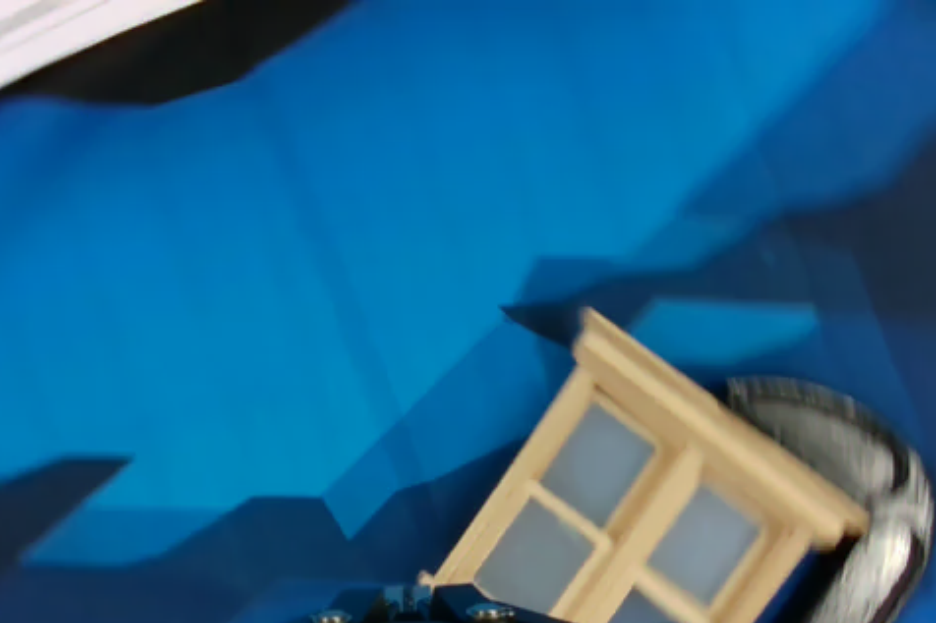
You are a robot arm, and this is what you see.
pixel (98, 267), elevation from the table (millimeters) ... 0
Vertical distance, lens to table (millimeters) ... 410
